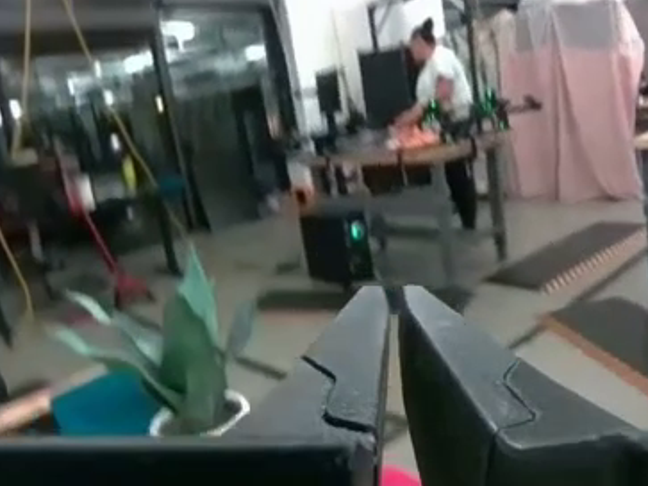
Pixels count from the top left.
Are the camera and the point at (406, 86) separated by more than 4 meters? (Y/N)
N
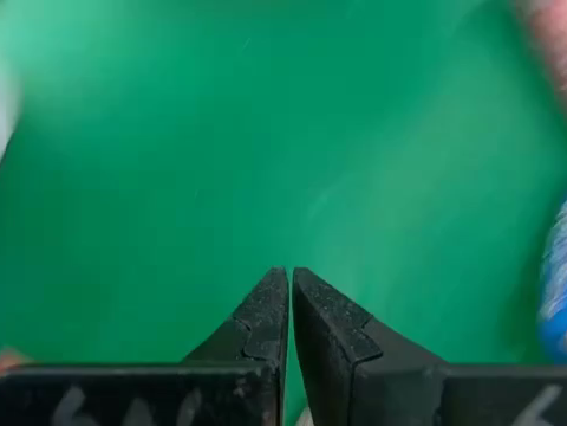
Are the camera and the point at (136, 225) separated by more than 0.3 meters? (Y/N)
N
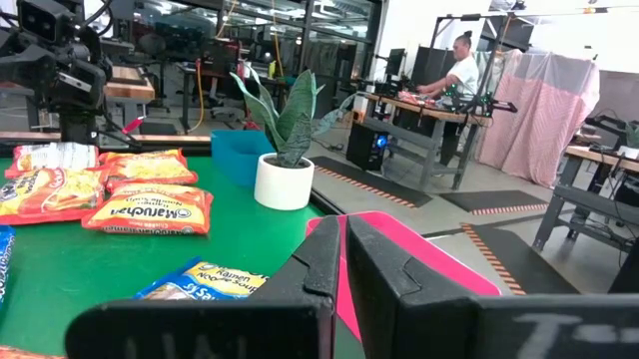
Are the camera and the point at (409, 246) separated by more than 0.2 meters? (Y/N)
Y
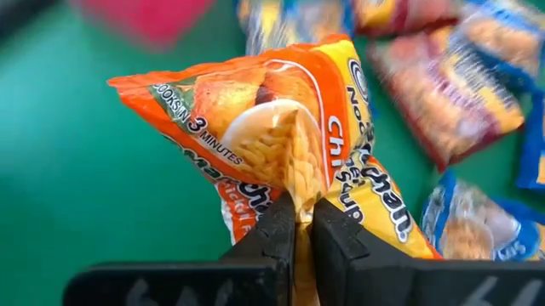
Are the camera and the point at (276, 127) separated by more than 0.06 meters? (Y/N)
Y
